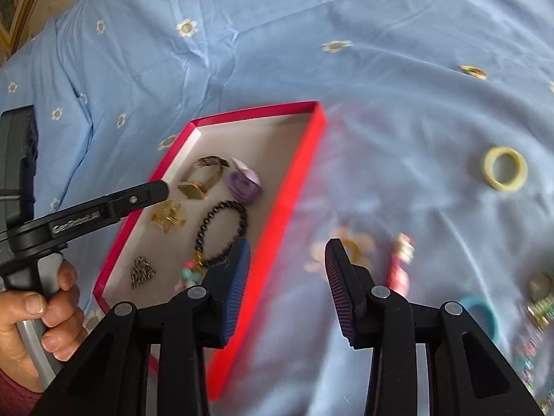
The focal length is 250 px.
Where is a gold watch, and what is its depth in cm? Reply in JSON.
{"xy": [191, 189], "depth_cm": 26.6}
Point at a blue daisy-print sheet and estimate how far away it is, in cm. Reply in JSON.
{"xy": [358, 5], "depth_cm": 33.7}
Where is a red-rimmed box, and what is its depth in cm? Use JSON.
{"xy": [262, 135], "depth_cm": 29.4}
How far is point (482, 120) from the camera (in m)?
0.174
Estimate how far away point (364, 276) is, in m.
0.086
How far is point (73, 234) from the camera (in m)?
0.105
